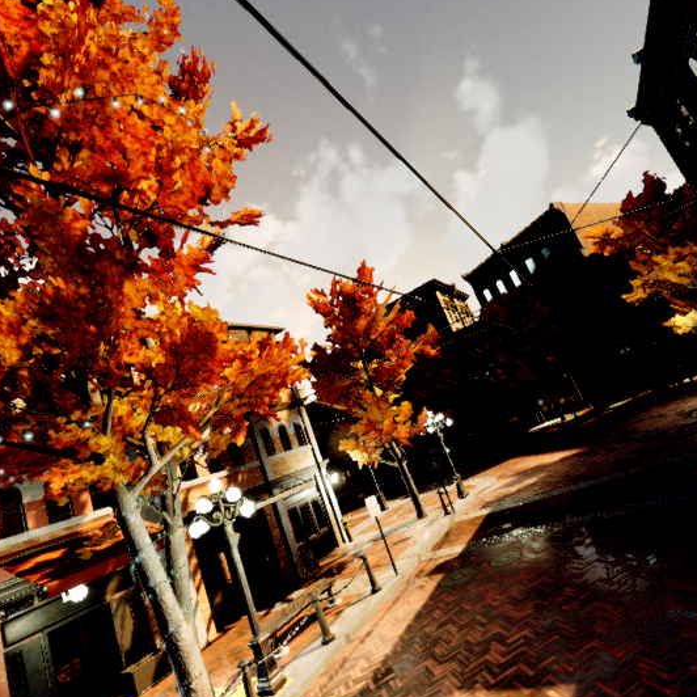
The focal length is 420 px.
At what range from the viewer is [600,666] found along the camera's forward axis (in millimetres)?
4778

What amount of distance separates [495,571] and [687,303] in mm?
19217

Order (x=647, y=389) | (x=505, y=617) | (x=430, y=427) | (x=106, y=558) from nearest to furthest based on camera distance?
(x=505, y=617) < (x=106, y=558) < (x=430, y=427) < (x=647, y=389)

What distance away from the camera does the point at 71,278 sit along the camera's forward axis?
5.94 metres

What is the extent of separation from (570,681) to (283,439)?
44.7ft

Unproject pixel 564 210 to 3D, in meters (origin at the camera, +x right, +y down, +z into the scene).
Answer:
(15.62, -9.97, 29.27)

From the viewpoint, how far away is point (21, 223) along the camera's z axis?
219 inches

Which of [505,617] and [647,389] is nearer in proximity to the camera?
[505,617]

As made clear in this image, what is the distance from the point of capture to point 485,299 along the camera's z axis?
3679 cm

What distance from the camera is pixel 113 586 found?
36.4ft

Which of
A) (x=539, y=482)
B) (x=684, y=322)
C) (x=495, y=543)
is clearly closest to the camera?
(x=495, y=543)

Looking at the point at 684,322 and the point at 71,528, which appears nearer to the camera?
the point at 71,528

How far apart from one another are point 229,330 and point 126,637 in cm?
1029

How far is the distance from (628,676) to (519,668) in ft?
4.46

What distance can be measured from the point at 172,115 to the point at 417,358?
26737 mm

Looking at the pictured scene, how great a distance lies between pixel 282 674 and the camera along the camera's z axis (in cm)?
738

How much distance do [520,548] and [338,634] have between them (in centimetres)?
439

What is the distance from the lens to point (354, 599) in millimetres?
10112

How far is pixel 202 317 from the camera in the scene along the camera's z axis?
6.32 m

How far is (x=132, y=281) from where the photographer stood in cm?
600

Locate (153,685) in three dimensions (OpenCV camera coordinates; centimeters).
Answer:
(-445, 780, 1000)

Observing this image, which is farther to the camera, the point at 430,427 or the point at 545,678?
the point at 430,427

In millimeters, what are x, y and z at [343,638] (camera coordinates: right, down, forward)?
(-55, 5654, 8193)
